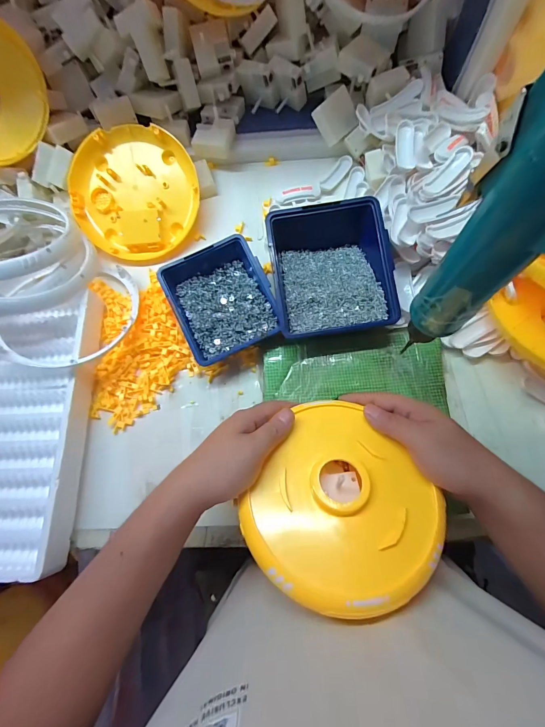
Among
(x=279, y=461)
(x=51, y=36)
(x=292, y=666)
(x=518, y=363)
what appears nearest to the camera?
(x=292, y=666)

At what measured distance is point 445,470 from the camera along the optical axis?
0.260m

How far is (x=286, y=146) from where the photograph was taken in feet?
1.617

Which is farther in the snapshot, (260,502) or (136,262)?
(136,262)

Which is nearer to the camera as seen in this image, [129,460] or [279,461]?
[279,461]

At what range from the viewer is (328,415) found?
0.320 m

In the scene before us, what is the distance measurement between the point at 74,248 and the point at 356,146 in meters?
0.434

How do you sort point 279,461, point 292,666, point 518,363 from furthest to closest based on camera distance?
point 518,363
point 279,461
point 292,666

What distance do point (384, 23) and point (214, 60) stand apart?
25.0 centimetres

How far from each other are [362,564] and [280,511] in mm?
75

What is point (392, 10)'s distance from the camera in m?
0.448

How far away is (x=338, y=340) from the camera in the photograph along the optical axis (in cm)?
40.5

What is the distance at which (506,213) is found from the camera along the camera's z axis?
0.126 metres

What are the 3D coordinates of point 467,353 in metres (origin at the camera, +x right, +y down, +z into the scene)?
(0.249, -0.013, 0.396)

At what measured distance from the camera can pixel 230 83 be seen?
480mm

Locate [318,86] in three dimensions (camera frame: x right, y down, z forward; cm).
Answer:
(7.3, -44.4, 49.8)

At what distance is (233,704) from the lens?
0.201 meters

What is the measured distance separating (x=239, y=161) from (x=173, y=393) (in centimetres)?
38.0

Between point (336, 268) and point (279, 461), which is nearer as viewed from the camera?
point (279, 461)

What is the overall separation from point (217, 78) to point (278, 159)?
14.6 centimetres

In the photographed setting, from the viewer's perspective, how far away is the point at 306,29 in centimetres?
45.2

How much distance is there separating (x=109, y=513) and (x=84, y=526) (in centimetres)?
2.9

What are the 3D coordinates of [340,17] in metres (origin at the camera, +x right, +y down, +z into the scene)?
(0.099, -0.508, 0.457)
